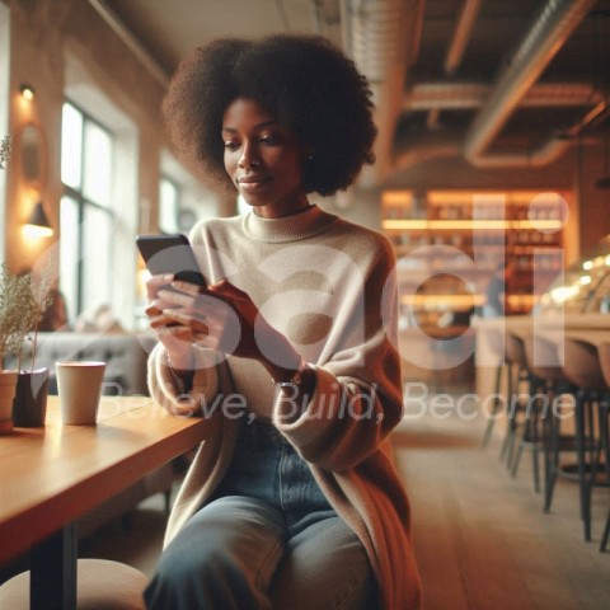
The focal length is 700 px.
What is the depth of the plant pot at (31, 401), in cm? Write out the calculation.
Endpoints: (34, 369), (27, 427)
Real size ≈ 9.5 cm
Apparent size = sqrt((34 - 27)^2 + (427 - 369)^2) = 58 px
Distance = focal length * real size / apparent size = 700 * 9.5 / 58 = 114.7 cm
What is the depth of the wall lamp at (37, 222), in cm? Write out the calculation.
Endpoints: (37, 201), (37, 238)
Real size ≈ 26.3 cm
Apparent size = 238 - 201 = 37 px
Distance = focal length * real size / apparent size = 700 * 26.3 / 37 = 497.6 cm
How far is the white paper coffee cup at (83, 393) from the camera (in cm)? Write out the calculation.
Endpoints: (80, 361), (80, 426)
Real size ≈ 10.7 cm
Apparent size = 426 - 361 = 65 px
Distance = focal length * real size / apparent size = 700 * 10.7 / 65 = 115.2 cm
